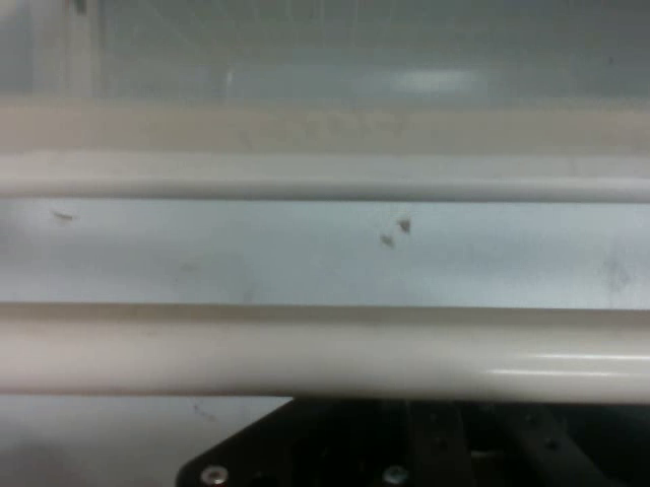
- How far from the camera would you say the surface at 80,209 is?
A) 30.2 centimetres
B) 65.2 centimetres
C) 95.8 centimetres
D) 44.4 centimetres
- A
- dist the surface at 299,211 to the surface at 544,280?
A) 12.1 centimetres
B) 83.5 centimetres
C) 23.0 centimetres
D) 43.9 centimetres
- A
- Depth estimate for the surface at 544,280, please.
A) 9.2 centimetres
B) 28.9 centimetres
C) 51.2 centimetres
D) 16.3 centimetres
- B
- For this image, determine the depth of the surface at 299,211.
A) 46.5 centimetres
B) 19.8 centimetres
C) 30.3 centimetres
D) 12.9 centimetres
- C
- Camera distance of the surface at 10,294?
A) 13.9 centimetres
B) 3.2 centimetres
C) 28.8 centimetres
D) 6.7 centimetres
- C
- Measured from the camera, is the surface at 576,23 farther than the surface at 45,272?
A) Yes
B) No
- A
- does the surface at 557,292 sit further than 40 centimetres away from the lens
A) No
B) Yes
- A
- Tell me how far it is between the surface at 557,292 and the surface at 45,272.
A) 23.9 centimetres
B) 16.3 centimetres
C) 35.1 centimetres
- A
